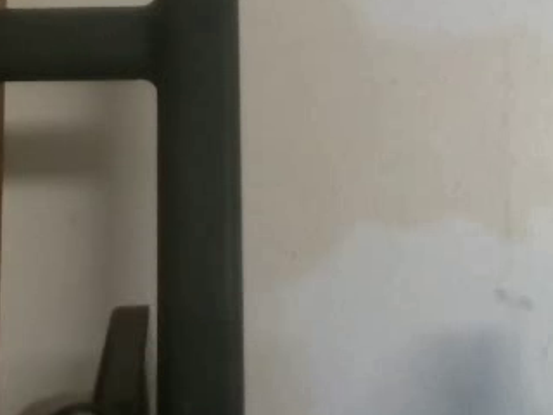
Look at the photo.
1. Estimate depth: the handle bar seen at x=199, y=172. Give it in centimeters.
17.4 cm or so.
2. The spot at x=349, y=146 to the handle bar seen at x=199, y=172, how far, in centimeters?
They're about 7.9 cm apart.
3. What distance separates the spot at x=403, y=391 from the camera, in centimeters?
24.1 cm.
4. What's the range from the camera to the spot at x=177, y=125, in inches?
6.9 in from the camera.
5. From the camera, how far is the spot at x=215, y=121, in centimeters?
It's 17.6 cm away.
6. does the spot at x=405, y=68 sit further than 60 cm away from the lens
no
